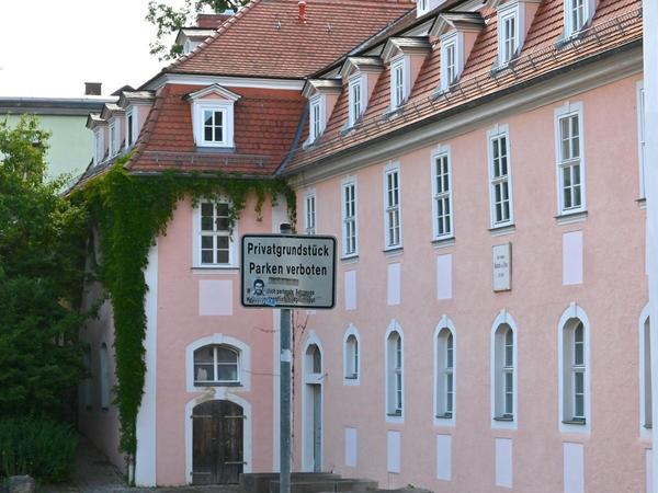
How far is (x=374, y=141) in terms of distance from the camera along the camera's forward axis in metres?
30.5

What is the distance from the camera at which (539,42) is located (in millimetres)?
25258

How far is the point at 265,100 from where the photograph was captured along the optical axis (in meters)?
37.3

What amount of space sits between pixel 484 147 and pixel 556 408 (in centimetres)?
474

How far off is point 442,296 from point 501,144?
3.38 metres

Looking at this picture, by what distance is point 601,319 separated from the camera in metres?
22.7

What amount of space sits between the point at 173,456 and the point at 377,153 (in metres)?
9.03

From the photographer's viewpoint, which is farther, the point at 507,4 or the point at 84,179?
the point at 84,179

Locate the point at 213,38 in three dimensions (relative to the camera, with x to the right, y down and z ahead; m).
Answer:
(-2.69, -4.83, 39.23)

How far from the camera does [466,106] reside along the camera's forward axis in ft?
87.1

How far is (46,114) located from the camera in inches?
2215

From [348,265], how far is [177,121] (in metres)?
6.10

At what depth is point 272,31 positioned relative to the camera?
4002cm

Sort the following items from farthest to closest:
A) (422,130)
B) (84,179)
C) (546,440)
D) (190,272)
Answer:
(84,179) → (190,272) → (422,130) → (546,440)

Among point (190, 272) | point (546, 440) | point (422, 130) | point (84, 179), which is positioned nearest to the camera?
point (546, 440)

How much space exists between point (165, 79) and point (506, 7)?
12.5 m

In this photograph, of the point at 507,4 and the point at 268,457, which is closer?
the point at 507,4

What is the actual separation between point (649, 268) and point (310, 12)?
86.9ft

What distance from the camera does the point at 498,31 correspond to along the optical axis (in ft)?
87.7

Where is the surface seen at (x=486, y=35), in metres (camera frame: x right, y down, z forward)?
(2.60, -3.49, 27.83)

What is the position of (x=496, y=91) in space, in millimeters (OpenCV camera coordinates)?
(2530, -2347, 25454)

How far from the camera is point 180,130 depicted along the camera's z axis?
36.7 m

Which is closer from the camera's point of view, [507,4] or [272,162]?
[507,4]
